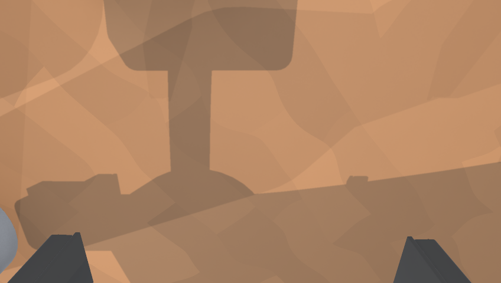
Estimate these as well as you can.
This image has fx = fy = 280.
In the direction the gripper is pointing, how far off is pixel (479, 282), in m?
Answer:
I'd say 0.050 metres.
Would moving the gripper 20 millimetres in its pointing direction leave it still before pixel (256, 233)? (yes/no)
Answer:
yes
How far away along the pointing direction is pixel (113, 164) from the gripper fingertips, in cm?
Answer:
4.6 centimetres.
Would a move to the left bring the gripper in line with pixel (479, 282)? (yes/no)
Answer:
no
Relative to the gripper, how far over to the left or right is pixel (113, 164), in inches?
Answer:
I'd say 2.5 inches left.
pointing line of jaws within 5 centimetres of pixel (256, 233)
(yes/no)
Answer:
yes
